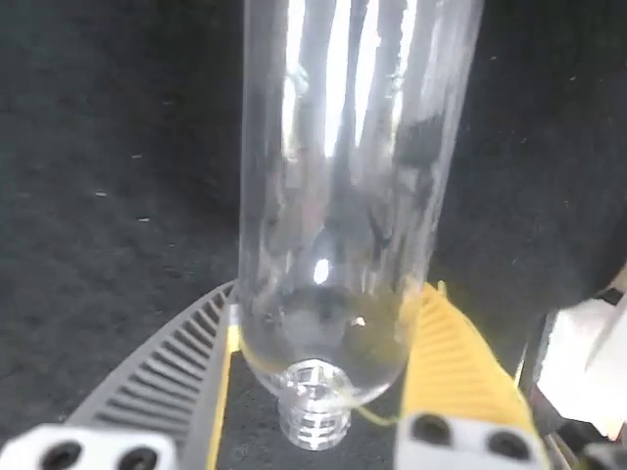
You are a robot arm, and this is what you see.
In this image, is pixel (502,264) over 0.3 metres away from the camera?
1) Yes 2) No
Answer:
2)
